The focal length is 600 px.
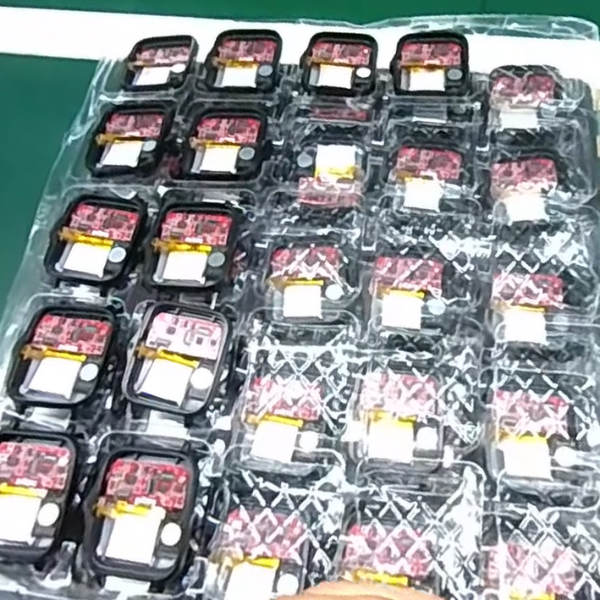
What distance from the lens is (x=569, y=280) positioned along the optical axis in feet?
0.806

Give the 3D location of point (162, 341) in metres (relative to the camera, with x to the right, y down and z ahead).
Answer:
(-0.056, 0.016, 0.252)

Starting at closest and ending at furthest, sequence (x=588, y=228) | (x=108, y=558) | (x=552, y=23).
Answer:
(x=108, y=558)
(x=588, y=228)
(x=552, y=23)

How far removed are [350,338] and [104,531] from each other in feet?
0.380

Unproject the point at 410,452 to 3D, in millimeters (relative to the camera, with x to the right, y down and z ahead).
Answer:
(43, 59, 236)

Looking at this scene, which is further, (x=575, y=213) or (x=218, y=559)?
(x=575, y=213)

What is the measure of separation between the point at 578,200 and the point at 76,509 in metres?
0.239

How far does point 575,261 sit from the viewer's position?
248mm

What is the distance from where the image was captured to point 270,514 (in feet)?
0.749

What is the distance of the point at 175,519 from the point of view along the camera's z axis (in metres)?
0.227

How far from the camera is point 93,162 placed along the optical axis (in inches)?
11.73

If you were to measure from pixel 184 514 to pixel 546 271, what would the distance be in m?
0.172

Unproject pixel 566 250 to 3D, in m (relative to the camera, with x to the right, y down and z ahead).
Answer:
(0.114, -0.022, 0.250)

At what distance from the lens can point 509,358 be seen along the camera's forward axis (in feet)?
0.776

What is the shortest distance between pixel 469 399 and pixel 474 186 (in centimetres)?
9.9

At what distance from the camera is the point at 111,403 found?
0.819 feet

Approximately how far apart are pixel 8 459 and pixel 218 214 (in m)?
0.127

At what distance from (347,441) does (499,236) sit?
0.109 m

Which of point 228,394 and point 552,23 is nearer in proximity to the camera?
point 228,394

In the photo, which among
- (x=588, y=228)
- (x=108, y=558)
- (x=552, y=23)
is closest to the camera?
(x=108, y=558)

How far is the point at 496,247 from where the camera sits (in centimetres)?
25.6

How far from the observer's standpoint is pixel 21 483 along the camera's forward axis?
0.237 metres
